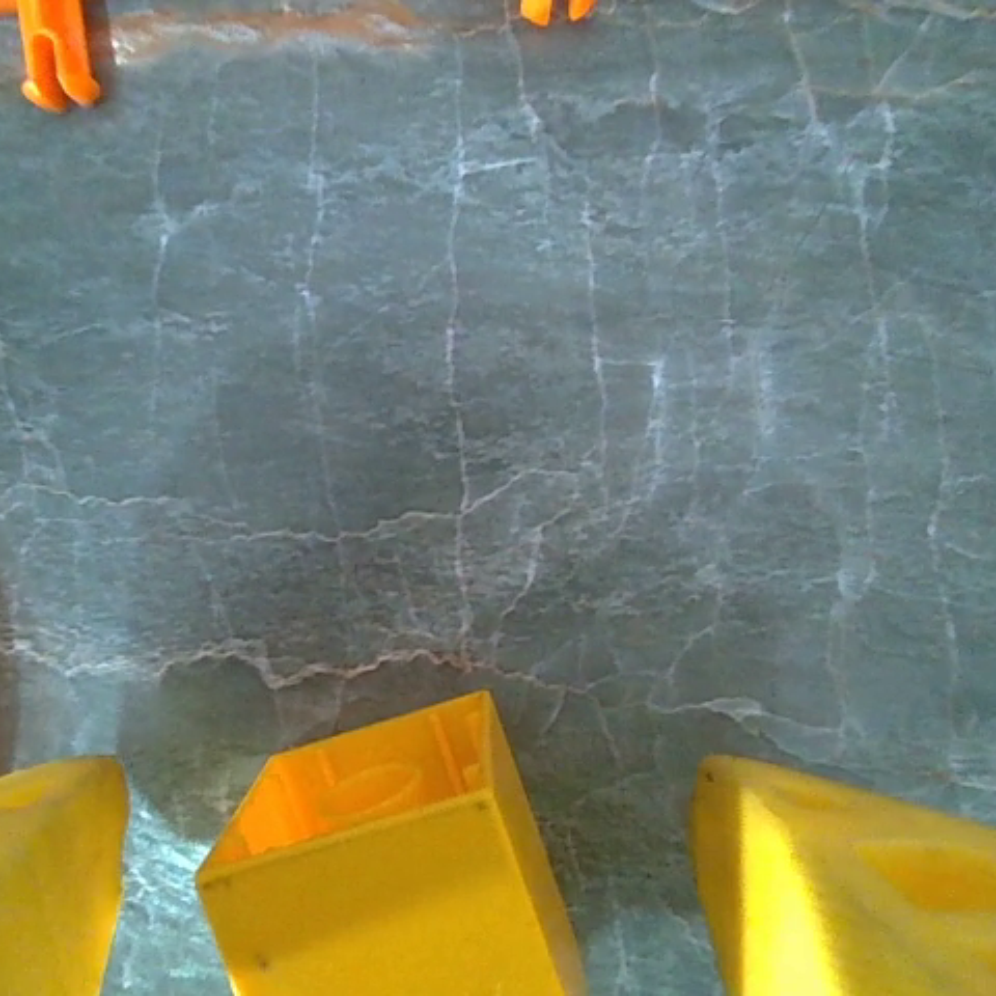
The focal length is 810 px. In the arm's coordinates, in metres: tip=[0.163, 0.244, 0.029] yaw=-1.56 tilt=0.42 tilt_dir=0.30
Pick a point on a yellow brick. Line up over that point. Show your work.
Yellow brick: pixel (378, 866)
Spot straight below the gripper: (410, 796)
Gap right in the image: about -0.001 m
Gap up in the image: about 0.000 m
Image right, in the arm's axes = (cos(yaw), sin(yaw)) = (cos(-1.56), sin(-1.56)) = (0.011, -1.000)
Image up, in the arm's axes = (-sin(yaw), cos(yaw)) = (1.000, 0.011)
Move = gap right * image right + gap up * image up = -0.001 * (0.011, -1.000) + 0.000 * (1.000, 0.011) = (0.000, 0.001) m
Target = tip + move = (0.163, 0.244) + (0.000, 0.001) = (0.163, 0.245) m
Distance to move = sqrt(0.000^2 + 0.001^2) = 0.001 m
Lined up before moving (within 0.02 m)? 0.001 < 0.02, so yes
